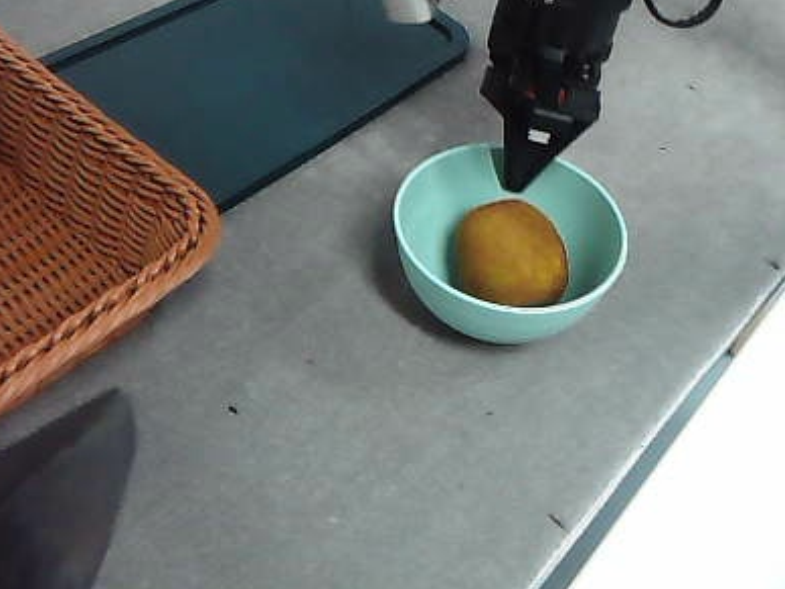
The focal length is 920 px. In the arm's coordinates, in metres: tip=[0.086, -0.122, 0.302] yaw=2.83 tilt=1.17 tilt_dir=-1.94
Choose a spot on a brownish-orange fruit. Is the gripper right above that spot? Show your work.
Brownish-orange fruit: at (508, 249)
Where the gripper would land: below the image
Gap right in the image ≈ 0.043 m
Gap up in the image ≈ 0.244 m
Image right, in the arm's axes = (cos(yaw), sin(yaw)) = (cos(2.83), sin(2.83)) = (-0.952, 0.307)
Image up, in the arm's axes = (-sin(yaw), cos(yaw)) = (-0.307, -0.952)
Move = gap right × image right + gap up × image up = 0.043 × (-0.952, 0.307) + 0.244 × (-0.307, -0.952) = (-0.116, -0.219) m
Target = tip + move = (0.086, -0.122) + (-0.116, -0.219) = (-0.030, -0.341) m
Length of the move = √((-0.116)² + (-0.219)²) = 0.248 m
Lined up (within 0.02 m)? 0.248 ≥ 0.02, so no
